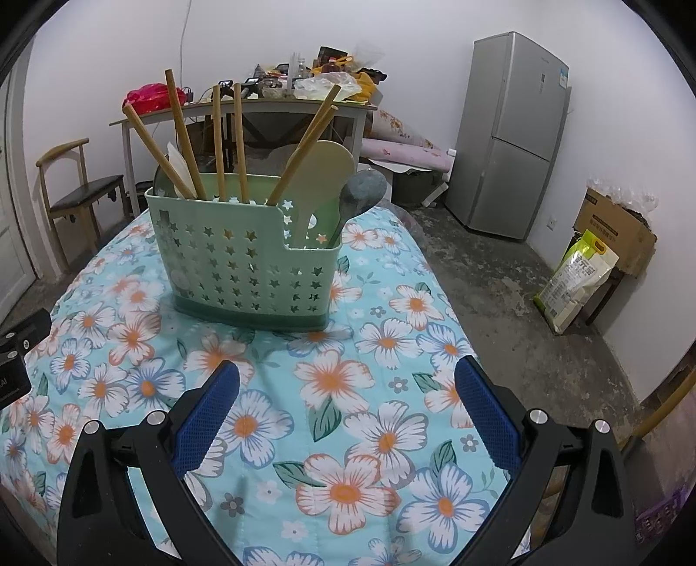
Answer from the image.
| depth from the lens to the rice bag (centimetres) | 94 |
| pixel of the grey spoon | (361, 193) |
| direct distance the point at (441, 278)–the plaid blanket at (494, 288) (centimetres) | Not in view |
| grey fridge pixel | (513, 130) |
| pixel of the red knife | Not in this picture |
